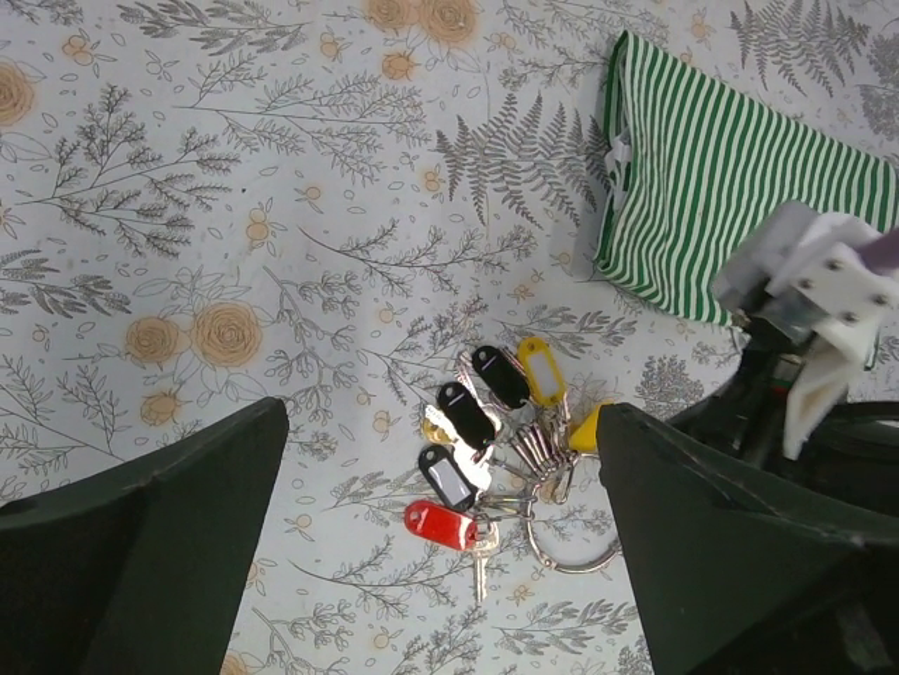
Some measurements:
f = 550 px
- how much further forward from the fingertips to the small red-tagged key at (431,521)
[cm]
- ~5.5 cm
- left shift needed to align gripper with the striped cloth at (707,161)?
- Nope
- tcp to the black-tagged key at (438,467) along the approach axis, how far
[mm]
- ~83 mm
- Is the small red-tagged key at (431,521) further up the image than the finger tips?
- Nope
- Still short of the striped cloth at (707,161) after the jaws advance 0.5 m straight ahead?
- Nope
